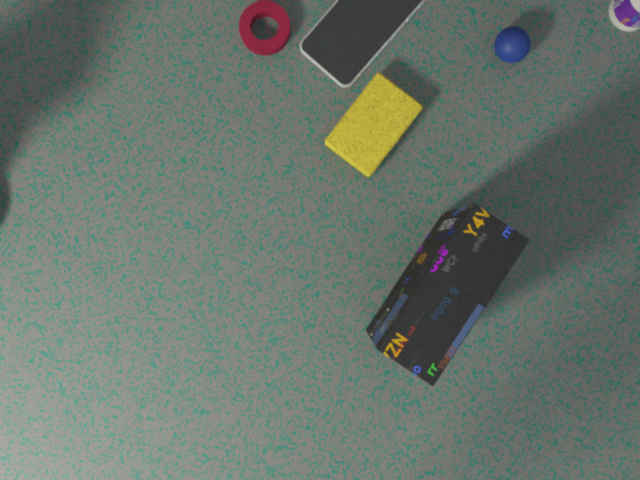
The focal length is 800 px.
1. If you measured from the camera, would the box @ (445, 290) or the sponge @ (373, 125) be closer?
The box
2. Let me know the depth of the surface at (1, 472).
0.907 meters
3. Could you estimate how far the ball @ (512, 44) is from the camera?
0.875 meters
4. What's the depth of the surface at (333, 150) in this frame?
0.897 meters
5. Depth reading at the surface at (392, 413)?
0.908 meters
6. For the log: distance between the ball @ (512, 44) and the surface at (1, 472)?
0.742 meters
